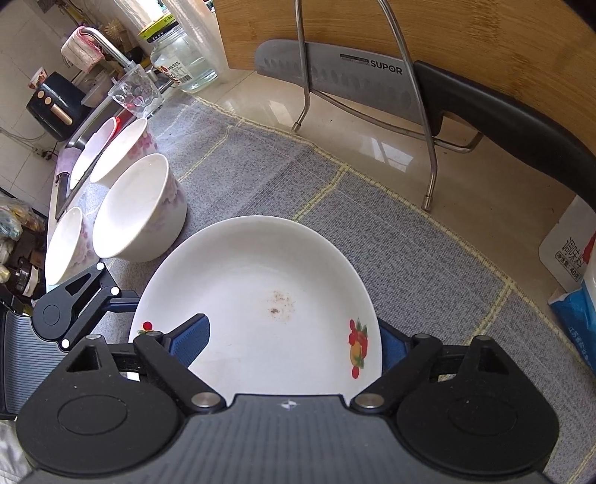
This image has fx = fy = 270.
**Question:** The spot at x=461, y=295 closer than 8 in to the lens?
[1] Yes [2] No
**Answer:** 1

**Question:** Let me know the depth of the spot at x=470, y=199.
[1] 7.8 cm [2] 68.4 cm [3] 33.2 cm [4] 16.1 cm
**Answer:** 4

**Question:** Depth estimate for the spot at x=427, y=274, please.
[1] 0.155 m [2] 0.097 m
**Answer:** 1

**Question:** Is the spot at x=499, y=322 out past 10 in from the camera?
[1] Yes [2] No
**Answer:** 2

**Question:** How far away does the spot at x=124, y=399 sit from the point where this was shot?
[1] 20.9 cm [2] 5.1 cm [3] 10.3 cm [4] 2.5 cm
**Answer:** 2

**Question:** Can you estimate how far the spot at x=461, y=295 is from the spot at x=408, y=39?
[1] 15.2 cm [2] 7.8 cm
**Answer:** 1

